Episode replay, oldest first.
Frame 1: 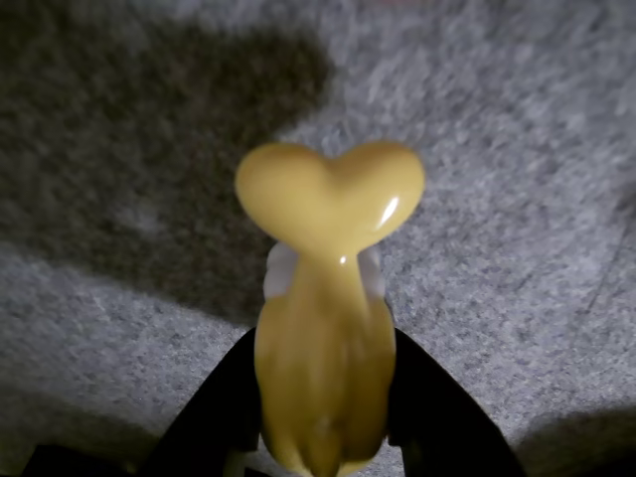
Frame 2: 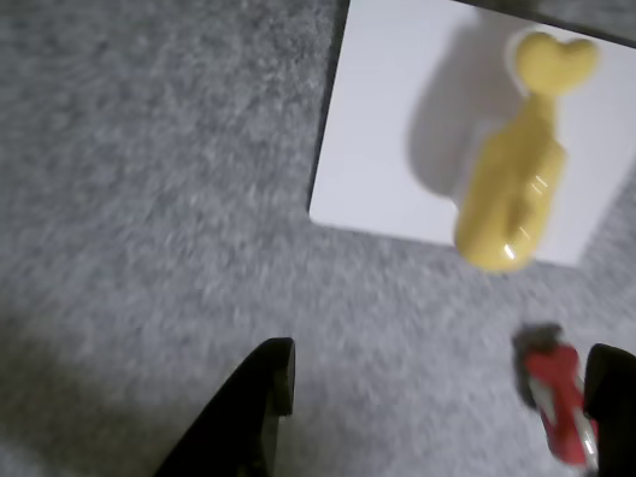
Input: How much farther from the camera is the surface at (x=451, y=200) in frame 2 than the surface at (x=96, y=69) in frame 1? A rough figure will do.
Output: 0.09 metres.
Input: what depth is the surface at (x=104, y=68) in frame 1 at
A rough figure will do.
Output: ~0.09 metres.
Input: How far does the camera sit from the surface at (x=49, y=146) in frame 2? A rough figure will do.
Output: ~0.18 metres.
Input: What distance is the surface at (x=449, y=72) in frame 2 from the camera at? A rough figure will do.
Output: ~0.15 metres.
